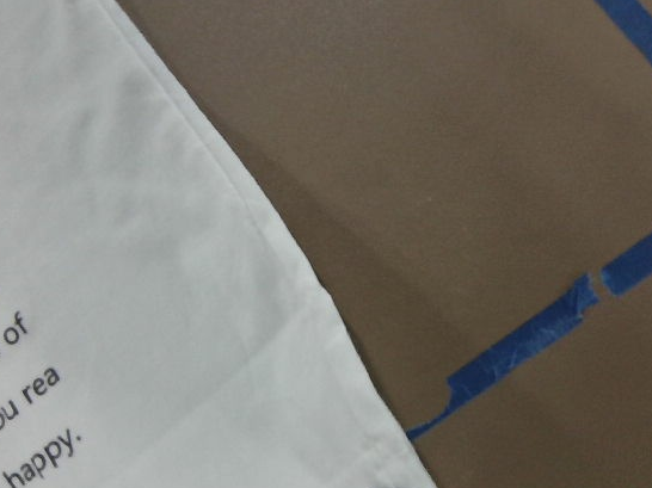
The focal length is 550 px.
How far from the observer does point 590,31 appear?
0.175 meters

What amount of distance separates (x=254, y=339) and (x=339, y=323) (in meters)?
0.030

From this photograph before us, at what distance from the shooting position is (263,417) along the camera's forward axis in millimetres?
193

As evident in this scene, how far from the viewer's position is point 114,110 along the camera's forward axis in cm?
20.9

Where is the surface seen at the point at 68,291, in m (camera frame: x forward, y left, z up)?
(0.211, 0.096, -0.018)

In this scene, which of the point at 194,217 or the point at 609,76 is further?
the point at 194,217

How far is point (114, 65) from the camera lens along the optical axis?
8.28 inches

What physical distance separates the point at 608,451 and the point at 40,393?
7.83 inches

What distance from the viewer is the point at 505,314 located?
0.585ft

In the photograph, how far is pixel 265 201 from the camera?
197mm

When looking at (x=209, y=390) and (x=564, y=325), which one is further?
(x=209, y=390)

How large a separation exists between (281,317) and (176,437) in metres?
0.057

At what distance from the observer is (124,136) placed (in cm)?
20.8

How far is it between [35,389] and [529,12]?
0.732 feet

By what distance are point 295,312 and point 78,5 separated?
0.482 ft

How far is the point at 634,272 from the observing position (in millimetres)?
170

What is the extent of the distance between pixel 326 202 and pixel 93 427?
0.118 m

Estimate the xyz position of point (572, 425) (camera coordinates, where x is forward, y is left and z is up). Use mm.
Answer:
(173, -77, -57)

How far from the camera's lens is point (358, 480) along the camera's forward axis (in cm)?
18.4

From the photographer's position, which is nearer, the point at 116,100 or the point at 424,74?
the point at 424,74

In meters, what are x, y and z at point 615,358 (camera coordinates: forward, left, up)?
(0.170, -0.090, -0.036)
